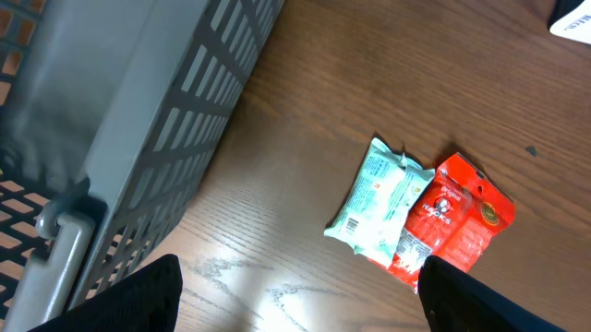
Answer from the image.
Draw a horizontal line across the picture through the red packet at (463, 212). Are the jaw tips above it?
No.
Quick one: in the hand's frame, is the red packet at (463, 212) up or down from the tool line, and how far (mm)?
Down: 122 mm.
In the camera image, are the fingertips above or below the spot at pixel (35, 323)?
Above.
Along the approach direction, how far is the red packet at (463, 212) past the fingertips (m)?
0.207 m.
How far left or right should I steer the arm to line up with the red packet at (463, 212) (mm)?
Right: 186 mm.
